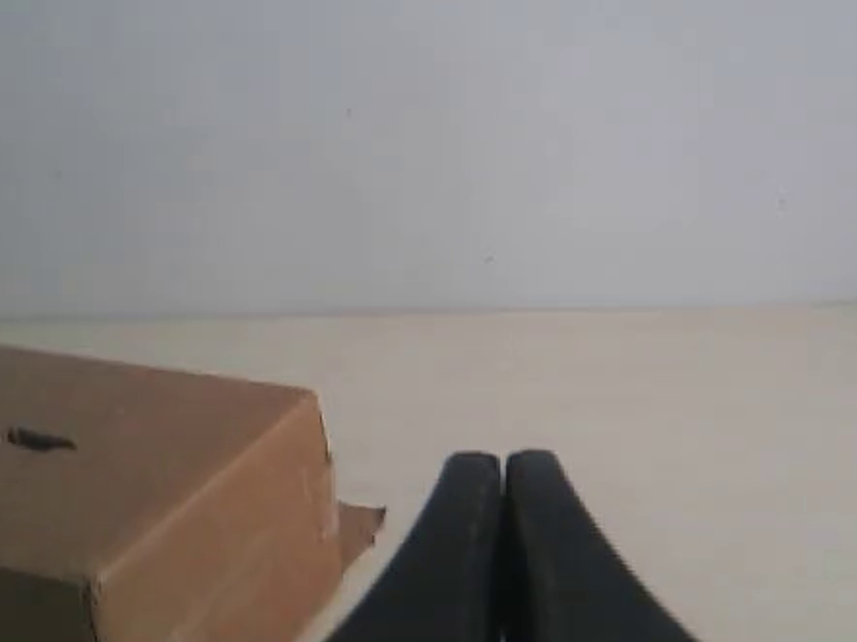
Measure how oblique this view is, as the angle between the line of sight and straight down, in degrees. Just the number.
66
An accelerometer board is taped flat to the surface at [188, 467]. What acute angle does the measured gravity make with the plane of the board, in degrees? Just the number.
89
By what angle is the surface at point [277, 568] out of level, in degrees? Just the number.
87
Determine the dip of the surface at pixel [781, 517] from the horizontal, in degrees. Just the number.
0
